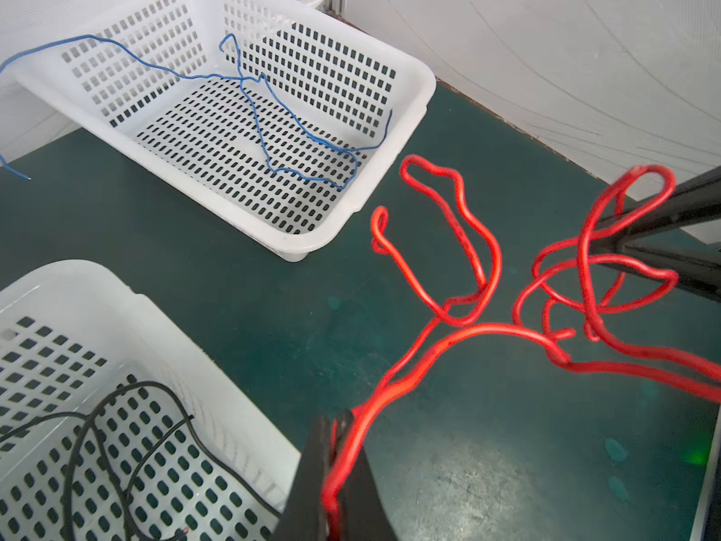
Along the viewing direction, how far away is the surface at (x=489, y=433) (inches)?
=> 11.4in
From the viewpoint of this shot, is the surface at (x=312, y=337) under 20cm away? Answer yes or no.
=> no
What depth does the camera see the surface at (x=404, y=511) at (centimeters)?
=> 25.2cm
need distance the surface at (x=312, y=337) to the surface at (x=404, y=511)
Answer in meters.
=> 0.150m
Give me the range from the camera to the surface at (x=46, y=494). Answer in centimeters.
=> 20.1cm
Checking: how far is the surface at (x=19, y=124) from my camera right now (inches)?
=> 11.7in
